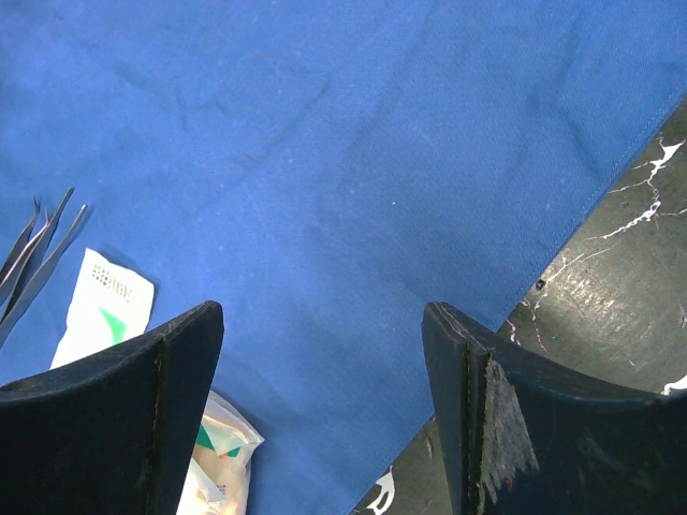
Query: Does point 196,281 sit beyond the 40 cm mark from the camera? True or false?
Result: False
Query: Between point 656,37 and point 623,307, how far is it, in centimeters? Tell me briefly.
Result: ~11.7 cm
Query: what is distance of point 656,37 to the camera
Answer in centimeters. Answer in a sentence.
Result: Its depth is about 17.9 cm.
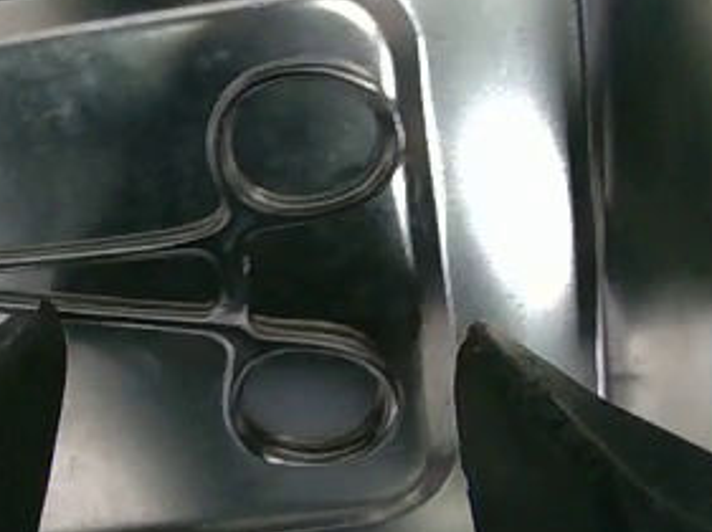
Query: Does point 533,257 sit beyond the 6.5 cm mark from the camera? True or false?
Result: True
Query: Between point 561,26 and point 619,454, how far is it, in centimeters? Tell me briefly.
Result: ~7.5 cm
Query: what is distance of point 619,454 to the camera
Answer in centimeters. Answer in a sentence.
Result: Its depth is about 9.4 cm.
